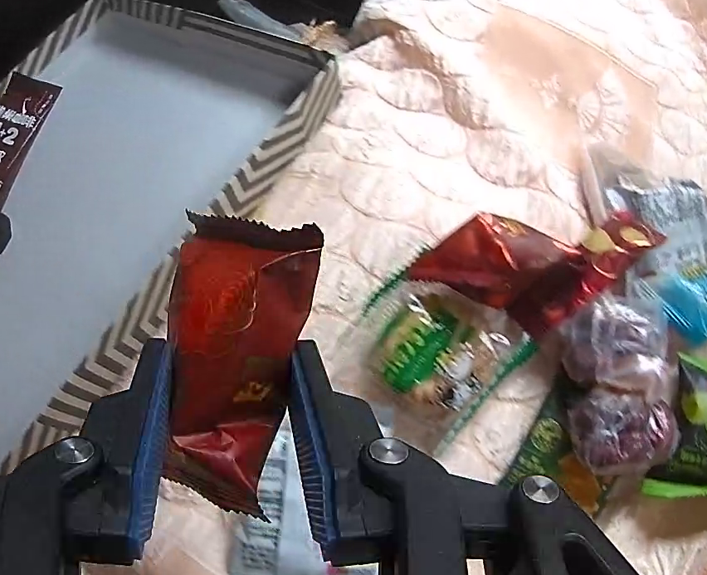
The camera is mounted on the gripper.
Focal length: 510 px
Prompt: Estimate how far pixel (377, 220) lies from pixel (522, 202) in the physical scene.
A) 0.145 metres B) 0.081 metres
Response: B) 0.081 metres

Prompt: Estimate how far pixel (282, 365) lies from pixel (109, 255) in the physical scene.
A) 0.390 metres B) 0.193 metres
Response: B) 0.193 metres

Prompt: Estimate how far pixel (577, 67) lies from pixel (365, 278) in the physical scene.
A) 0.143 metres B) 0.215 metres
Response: B) 0.215 metres

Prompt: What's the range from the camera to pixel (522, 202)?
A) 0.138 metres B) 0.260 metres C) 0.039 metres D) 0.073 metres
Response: B) 0.260 metres

